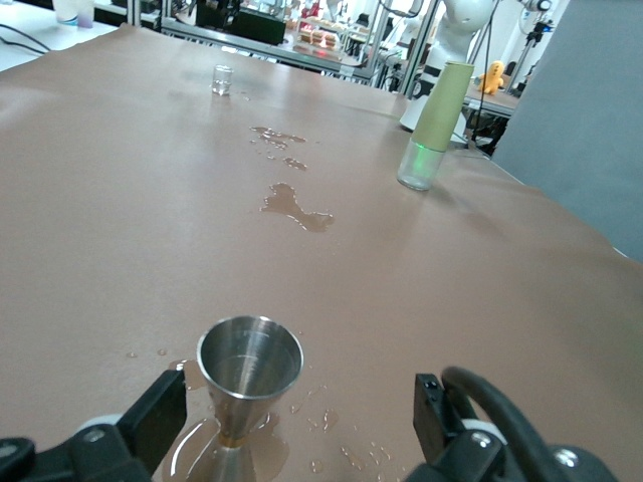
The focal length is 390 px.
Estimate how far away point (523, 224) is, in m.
0.761
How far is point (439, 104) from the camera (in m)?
0.697
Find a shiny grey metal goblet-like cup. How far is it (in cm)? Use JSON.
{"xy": [248, 356], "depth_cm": 19.5}
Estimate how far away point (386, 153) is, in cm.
93.1
